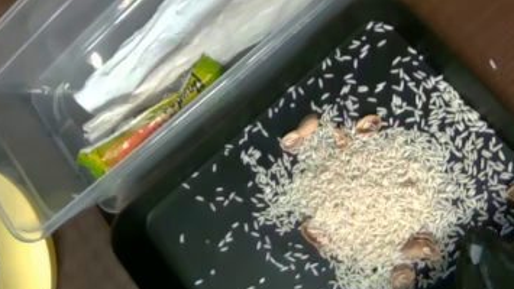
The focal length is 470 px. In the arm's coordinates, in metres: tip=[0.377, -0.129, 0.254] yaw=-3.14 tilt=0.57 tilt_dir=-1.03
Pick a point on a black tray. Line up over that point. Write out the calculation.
Black tray: pixel (168, 263)
Spot straight below the gripper: (332, 163)
Offset right in the image ≈ -0.128 m
Offset up in the image ≈ -0.085 m
Image right, in the arm's axes = (cos(yaw), sin(yaw)) = (cos(-3.14), sin(-3.14)) = (-1.000, -0.002)
Image up, in the arm's axes = (-sin(yaw), cos(yaw)) = (0.002, -1.000)
Move = offset right · image right + offset up · image up = -0.128 · (-1.000, -0.002) + (-0.085) · (0.002, -1.000) = (0.128, 0.085) m
Target = tip + move = (0.377, -0.129) + (0.128, 0.085) = (0.505, -0.044) m
Distance to move = √(0.128² + 0.085²) = 0.154 m
Already lined up (within 0.02 m)? 0.154 ≥ 0.02, so no
